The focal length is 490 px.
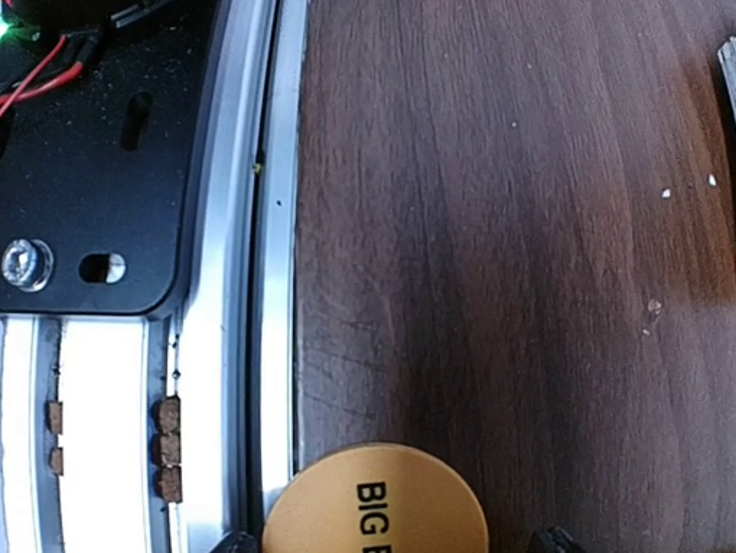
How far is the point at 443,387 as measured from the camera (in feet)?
0.340

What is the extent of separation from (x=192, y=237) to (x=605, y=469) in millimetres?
110

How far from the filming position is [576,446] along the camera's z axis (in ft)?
0.337

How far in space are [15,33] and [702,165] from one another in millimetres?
205

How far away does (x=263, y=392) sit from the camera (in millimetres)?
101

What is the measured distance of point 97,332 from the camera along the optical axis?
99 millimetres

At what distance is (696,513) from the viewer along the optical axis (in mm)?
100

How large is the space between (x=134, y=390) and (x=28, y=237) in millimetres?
43

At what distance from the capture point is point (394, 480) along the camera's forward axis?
0.088m

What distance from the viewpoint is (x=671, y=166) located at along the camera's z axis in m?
0.124

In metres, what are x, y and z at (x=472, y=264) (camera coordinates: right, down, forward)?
(0.024, -0.003, 0.111)

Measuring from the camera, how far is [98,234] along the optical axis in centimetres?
9.5

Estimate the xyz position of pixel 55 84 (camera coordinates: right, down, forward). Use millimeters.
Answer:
(-79, -49, 100)

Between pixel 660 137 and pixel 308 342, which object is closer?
pixel 308 342

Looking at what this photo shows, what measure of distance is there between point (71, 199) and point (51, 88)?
34 mm

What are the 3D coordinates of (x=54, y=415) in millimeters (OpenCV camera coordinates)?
(-73, 31, 95)

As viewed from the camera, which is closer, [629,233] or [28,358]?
[28,358]

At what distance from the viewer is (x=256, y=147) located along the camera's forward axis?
0.373ft

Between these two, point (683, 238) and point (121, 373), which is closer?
point (121, 373)

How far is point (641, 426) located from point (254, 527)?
0.312ft

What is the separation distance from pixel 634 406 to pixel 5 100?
0.589ft
